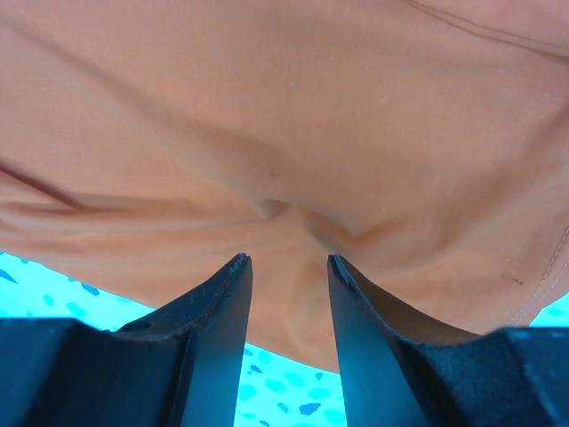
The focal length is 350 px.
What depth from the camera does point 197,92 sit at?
0.155 m

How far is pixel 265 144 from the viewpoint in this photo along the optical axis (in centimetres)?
16.3

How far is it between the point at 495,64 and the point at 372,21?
51 mm

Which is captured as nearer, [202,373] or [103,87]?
[202,373]

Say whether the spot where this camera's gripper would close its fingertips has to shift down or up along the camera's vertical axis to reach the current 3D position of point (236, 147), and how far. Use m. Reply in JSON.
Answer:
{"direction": "up", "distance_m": 0.052}

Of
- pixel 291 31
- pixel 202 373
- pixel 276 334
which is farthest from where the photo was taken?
pixel 276 334

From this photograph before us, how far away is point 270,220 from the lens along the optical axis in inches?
7.18

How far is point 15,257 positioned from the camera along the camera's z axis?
8.70 inches

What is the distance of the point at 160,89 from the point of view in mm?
157

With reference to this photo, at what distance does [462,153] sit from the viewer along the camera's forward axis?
0.502 feet

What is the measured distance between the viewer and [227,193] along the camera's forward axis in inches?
7.01

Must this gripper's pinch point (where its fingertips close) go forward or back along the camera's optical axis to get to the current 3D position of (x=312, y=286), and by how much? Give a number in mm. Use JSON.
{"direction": "forward", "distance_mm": 50}

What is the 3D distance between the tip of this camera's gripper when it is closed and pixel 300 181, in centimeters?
4.2

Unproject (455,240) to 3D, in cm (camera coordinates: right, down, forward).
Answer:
(8.2, 1.1, 17.3)

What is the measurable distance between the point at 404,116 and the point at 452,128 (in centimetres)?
2.1

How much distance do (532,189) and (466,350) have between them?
0.482 feet

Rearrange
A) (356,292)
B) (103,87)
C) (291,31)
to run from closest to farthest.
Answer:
(356,292), (291,31), (103,87)

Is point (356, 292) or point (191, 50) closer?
point (356, 292)

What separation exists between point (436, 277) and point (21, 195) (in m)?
0.233

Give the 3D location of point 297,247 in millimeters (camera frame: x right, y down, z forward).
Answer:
(3, 15, 189)

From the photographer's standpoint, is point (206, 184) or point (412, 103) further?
point (206, 184)

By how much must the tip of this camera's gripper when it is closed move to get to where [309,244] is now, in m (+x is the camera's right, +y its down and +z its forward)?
(0.011, -0.005, 0.037)

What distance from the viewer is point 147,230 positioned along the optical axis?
19.6cm

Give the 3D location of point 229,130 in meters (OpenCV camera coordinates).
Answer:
(-0.029, -0.041, 0.162)

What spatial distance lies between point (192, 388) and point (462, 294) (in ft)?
0.544

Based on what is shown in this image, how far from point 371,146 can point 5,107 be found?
0.179 meters

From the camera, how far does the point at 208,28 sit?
5.59 inches
